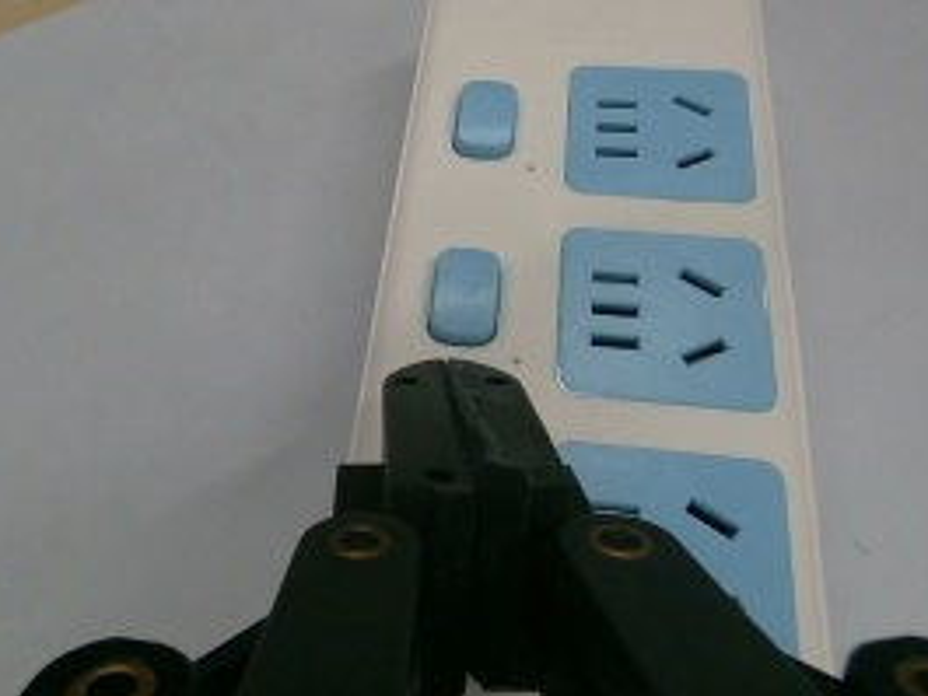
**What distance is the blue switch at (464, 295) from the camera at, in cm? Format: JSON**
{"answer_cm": 12.8}

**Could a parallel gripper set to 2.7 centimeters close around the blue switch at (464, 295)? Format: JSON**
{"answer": true}

